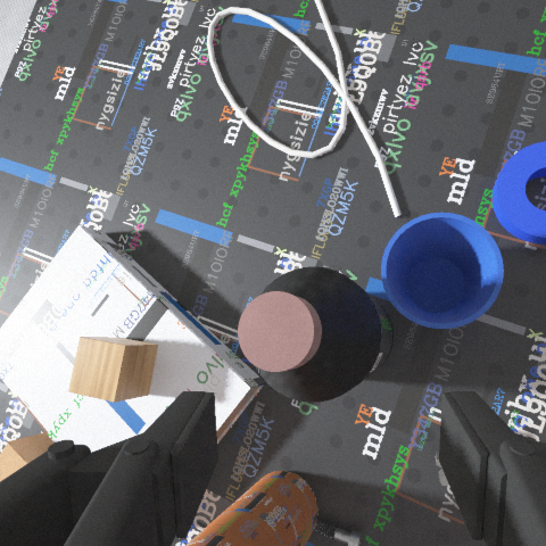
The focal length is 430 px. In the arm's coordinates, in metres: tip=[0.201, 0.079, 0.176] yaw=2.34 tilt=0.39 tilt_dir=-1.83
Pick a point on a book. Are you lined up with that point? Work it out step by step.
Book: pixel (118, 308)
Spot straight below the gripper: (386, 370)
Offset right in the picture ≈ -0.212 m
Offset up in the picture ≈ 0.049 m
Picture right, in the arm's axes = (cos(yaw), sin(yaw)) = (cos(2.34), sin(2.34)) = (-0.696, 0.718)
Picture up, in the arm's axes = (-sin(yaw), cos(yaw)) = (-0.718, -0.696)
Move = offset right × picture right + offset up × picture up = -0.212 × (-0.696, 0.718) + 0.049 × (-0.718, -0.696) = (0.112, -0.186) m
Goal = tip + move = (0.201, 0.079) + (0.112, -0.186) = (0.313, -0.107) m
Length of the move = √(0.112² + (-0.186)²) = 0.217 m
Lined up (within 0.02 m)? 0.217 ≥ 0.02, so no
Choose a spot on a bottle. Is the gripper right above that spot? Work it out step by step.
Bottle: pixel (297, 332)
Spot straight below the gripper: (386, 370)
Offset right in the picture ≈ -0.019 m
Offset up in the picture ≈ 0.025 m
Picture right, in the arm's axes = (cos(yaw), sin(yaw)) = (cos(2.34), sin(2.34)) = (-0.696, 0.718)
Picture up, in the arm's axes = (-sin(yaw), cos(yaw)) = (-0.718, -0.696)
Move = offset right × picture right + offset up × picture up = -0.019 × (-0.696, 0.718) + 0.025 × (-0.718, -0.696) = (-0.005, -0.031) m
Goal = tip + move = (0.201, 0.079) + (-0.005, -0.031) = (0.196, 0.048) m
Length of the move = √((-0.005)² + (-0.031)²) = 0.031 m
Lined up (within 0.02 m)? 0.031 ≥ 0.02, so no
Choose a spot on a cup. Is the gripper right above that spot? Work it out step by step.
Cup: pixel (441, 270)
Spot straight below the gripper: (386, 370)
Offset right in the picture ≈ 0.043 m
Offset up in the picture ≈ 0.074 m
Picture right, in the arm's axes = (cos(yaw), sin(yaw)) = (cos(2.34), sin(2.34)) = (-0.696, 0.718)
Picture up, in the arm's axes = (-sin(yaw), cos(yaw)) = (-0.718, -0.696)
Move = offset right × picture right + offset up × picture up = 0.043 × (-0.696, 0.718) + 0.074 × (-0.718, -0.696) = (-0.083, -0.021) m
Goal = tip + move = (0.201, 0.079) + (-0.083, -0.021) = (0.118, 0.058) m
Length of the move = √((-0.083)² + (-0.021)²) = 0.086 m
Lined up (within 0.02 m)? 0.086 ≥ 0.02, so no
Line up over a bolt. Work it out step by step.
Bolt: pixel (338, 534)
Spot straight below the gripper: (386, 370)
Offset right in the picture ≈ -0.037 m
Offset up in the picture ≈ -0.113 m
Picture right, in the arm's axes = (cos(yaw), sin(yaw)) = (cos(2.34), sin(2.34)) = (-0.696, 0.718)
Picture up, in the arm's axes = (-sin(yaw), cos(yaw)) = (-0.718, -0.696)
Move = offset right × picture right + offset up × picture up = -0.037 × (-0.696, 0.718) + (-0.113) × (-0.718, -0.696) = (0.107, 0.052) m
Goal = tip + move = (0.201, 0.079) + (0.107, 0.052) = (0.308, 0.131) m
Length of the move = √(0.107² + 0.052²) = 0.119 m
Lined up already (within 0.02 m)? 0.119 ≥ 0.02, so no
